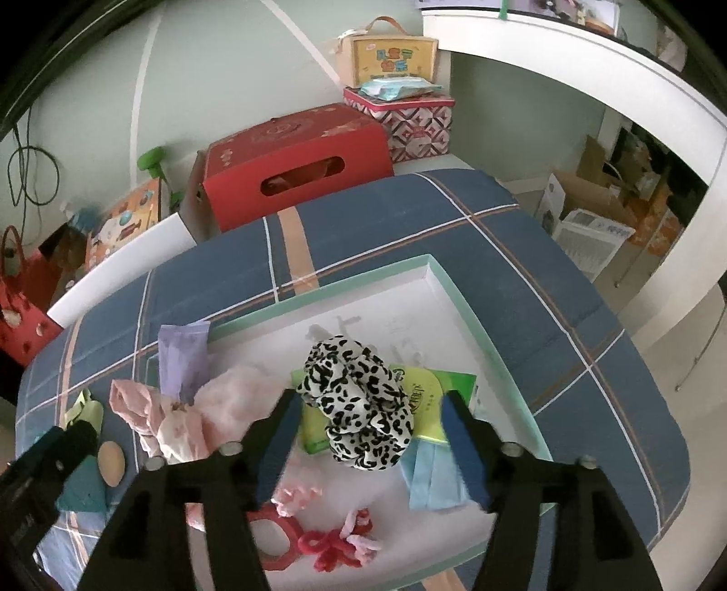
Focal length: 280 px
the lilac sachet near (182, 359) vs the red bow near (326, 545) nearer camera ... The red bow
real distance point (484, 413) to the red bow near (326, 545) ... 15 cm
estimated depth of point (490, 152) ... 82 cm
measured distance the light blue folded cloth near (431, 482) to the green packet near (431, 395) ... 6 cm
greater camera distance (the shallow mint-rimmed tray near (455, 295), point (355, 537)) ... The shallow mint-rimmed tray near (455, 295)
